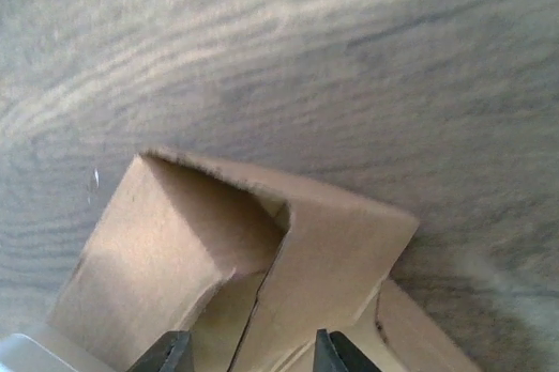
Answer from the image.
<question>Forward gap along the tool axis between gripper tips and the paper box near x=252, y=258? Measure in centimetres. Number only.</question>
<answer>2</answer>
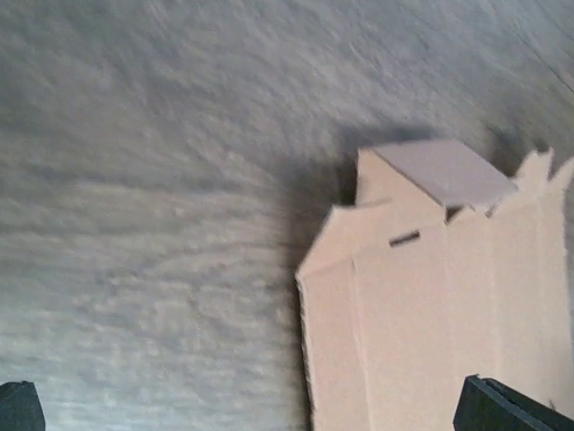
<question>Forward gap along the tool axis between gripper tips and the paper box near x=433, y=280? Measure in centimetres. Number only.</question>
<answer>18</answer>
